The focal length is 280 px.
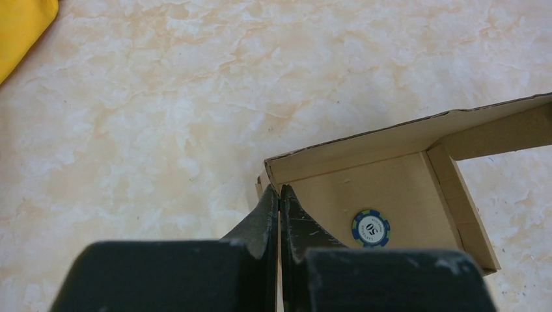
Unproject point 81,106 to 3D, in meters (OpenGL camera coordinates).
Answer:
(-0.222, 0.055, -0.310)

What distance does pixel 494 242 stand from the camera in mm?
294

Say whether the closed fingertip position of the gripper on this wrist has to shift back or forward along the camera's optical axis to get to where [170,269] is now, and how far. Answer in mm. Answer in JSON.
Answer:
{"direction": "back", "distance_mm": 118}

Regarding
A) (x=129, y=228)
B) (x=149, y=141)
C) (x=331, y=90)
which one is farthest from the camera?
(x=331, y=90)

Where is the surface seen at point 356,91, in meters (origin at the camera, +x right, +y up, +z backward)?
(0.091, 0.078, -0.338)

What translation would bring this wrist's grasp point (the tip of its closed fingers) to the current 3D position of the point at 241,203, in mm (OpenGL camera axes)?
(-41, -29, -141)

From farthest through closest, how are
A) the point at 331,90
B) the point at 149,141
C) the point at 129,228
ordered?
the point at 331,90
the point at 149,141
the point at 129,228

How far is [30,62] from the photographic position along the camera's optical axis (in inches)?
12.70

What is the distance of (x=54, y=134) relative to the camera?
0.980ft

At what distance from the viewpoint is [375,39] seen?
0.362 m

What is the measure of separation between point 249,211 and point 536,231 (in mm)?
308

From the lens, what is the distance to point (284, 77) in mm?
338

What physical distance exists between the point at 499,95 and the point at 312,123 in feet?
0.799

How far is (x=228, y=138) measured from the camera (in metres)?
0.310

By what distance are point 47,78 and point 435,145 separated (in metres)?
0.434

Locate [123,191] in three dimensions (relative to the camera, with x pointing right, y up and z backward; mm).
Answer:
(-161, -36, -286)

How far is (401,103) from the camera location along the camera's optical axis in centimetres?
33.7

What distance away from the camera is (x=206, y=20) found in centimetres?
35.5

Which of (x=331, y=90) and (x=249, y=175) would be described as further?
(x=331, y=90)

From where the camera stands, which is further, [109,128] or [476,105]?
[476,105]

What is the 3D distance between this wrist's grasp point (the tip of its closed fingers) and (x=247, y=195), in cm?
14.9

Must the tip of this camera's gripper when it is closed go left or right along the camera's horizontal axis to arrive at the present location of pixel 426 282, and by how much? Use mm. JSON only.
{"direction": "right", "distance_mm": 16}

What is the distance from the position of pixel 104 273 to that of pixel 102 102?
1.126ft

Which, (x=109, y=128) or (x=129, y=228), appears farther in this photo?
(x=109, y=128)

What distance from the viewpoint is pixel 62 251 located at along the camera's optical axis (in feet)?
0.872

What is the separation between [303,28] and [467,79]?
0.715 feet

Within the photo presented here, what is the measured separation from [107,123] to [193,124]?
0.094 m
